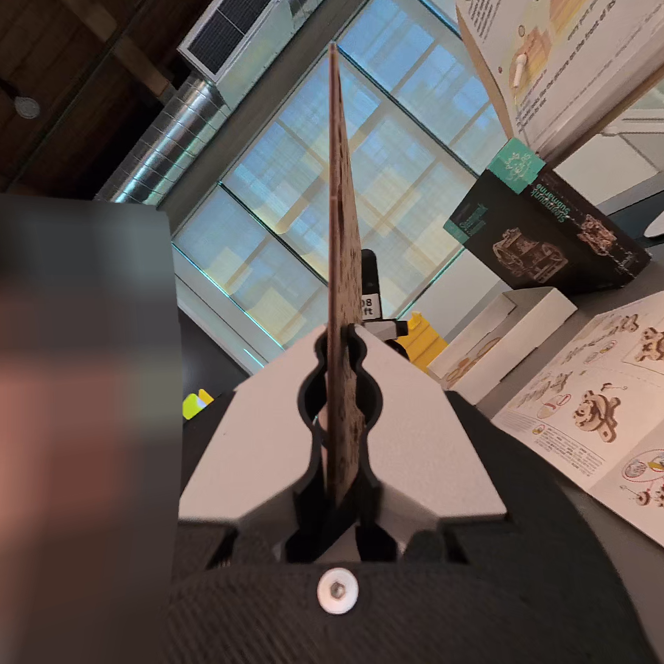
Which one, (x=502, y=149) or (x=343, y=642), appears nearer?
(x=343, y=642)

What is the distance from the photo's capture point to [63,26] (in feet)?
7.250

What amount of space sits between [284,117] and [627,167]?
2.923m

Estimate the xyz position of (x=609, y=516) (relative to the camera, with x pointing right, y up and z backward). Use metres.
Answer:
(0.137, -0.091, -0.156)

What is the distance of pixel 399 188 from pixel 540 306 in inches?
119.64

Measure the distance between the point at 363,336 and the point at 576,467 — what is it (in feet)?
0.537

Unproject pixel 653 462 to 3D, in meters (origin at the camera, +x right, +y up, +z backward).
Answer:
(0.157, -0.064, -0.156)

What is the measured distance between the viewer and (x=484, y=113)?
3.005 metres

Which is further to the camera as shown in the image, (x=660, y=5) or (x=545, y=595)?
(x=660, y=5)

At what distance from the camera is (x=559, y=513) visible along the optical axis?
0.061 meters

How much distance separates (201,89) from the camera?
244.2 cm

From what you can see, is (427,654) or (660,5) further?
(660,5)

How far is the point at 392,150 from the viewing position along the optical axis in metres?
3.114

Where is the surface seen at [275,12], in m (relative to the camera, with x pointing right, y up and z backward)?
(-0.337, 1.979, -2.286)

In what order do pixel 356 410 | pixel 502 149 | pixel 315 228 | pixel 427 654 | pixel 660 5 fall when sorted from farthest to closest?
pixel 315 228, pixel 502 149, pixel 660 5, pixel 356 410, pixel 427 654

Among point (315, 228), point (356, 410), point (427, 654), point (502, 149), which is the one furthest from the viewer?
point (315, 228)

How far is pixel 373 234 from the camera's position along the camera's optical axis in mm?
3137

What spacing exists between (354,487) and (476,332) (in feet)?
1.028

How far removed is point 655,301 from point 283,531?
28.5 cm

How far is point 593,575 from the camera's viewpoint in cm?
5.1

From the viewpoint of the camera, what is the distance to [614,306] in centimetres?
30.0

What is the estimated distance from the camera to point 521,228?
0.358m

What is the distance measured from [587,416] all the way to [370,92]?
11.930ft
